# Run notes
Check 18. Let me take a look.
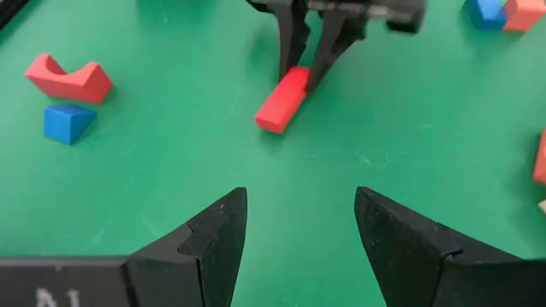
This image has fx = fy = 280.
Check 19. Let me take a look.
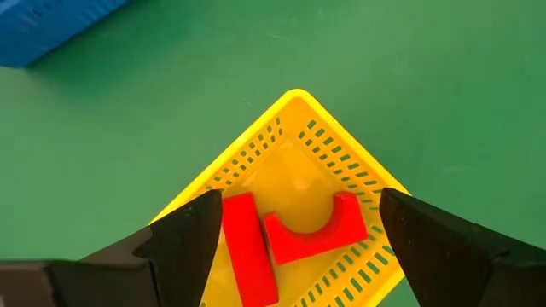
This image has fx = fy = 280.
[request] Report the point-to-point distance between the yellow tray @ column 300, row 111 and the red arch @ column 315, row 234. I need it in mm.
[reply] 84 mm
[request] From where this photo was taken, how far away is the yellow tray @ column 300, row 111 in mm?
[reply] 160 mm
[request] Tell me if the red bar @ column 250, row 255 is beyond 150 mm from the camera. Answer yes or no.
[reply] Yes
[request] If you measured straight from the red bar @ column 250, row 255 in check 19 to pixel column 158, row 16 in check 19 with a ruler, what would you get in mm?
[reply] 188 mm
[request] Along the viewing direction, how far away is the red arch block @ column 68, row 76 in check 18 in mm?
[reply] 254 mm
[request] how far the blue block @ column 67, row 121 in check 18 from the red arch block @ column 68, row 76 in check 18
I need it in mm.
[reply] 43 mm
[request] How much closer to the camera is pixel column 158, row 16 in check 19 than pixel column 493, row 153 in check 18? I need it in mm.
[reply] 54 mm
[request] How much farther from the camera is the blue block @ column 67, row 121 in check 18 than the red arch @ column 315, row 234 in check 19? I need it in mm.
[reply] 62 mm
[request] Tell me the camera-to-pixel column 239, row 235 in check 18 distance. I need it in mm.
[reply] 91 mm
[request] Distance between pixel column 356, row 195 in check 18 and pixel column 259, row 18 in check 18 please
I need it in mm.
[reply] 303 mm
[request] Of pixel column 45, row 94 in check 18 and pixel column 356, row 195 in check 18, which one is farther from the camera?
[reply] Pixel column 45, row 94 in check 18
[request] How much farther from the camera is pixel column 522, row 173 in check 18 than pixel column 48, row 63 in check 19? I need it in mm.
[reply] 49 mm
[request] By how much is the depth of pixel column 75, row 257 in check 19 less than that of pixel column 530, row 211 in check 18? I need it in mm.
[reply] 44 mm
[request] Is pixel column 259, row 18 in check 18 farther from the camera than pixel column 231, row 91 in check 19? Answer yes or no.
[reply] Yes
